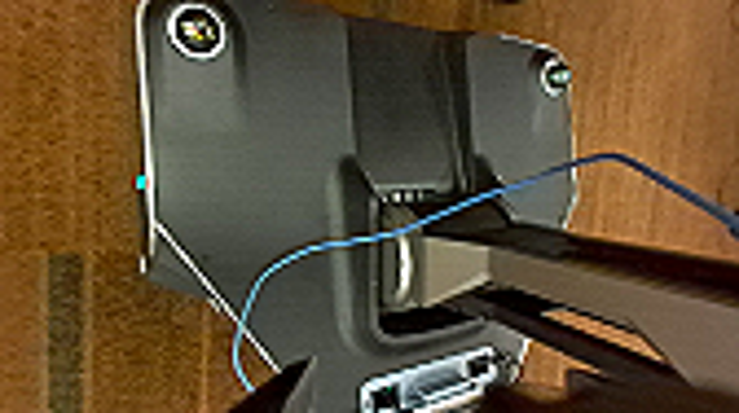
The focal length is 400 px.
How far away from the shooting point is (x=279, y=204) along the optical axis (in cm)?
44.1

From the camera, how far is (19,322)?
0.592m

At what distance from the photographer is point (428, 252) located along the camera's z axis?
390mm

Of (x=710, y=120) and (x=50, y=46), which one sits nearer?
(x=50, y=46)

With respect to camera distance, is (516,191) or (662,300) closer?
(662,300)

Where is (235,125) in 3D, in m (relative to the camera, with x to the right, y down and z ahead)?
(-0.143, -0.087, 0.427)

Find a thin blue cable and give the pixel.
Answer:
(340, 243)

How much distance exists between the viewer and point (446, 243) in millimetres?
375

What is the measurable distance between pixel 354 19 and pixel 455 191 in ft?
0.914

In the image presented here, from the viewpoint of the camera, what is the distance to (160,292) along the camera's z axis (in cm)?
67.2

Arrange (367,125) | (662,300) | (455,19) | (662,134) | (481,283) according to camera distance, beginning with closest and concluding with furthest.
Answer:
(662,300)
(481,283)
(367,125)
(455,19)
(662,134)

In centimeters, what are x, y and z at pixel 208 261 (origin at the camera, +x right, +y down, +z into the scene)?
(-16.6, 5.7, 41.2)

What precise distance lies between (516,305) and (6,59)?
0.726 metres

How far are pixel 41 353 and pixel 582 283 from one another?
2.457 ft

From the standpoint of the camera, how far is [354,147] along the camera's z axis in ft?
1.579

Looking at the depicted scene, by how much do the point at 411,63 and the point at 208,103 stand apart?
0.297 m

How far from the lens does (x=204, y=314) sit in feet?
2.319

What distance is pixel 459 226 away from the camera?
17.27 inches
